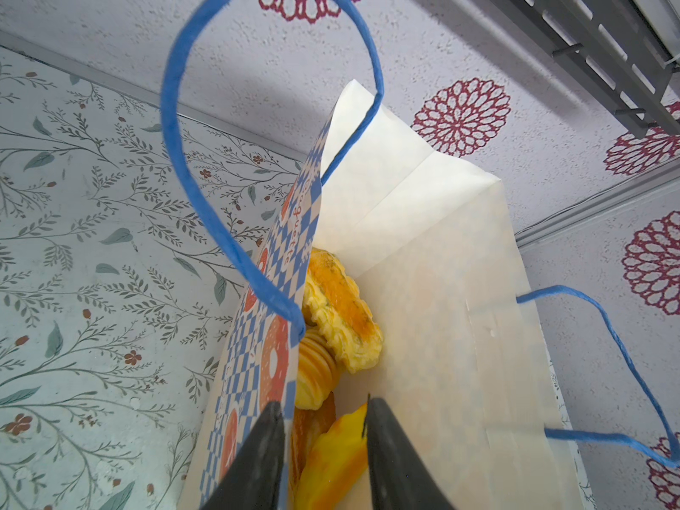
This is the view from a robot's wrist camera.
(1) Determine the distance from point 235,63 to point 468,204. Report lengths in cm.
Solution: 38.2 cm
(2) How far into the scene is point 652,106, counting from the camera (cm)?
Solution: 35.7 cm
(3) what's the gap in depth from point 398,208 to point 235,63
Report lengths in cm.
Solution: 13.7 cm
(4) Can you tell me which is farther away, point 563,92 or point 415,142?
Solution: point 563,92
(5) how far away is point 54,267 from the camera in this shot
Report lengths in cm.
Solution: 28.9 cm
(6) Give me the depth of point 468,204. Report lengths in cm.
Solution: 26.4 cm
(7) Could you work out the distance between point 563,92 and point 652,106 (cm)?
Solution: 14.4 cm
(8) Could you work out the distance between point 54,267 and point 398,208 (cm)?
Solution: 36.2 cm
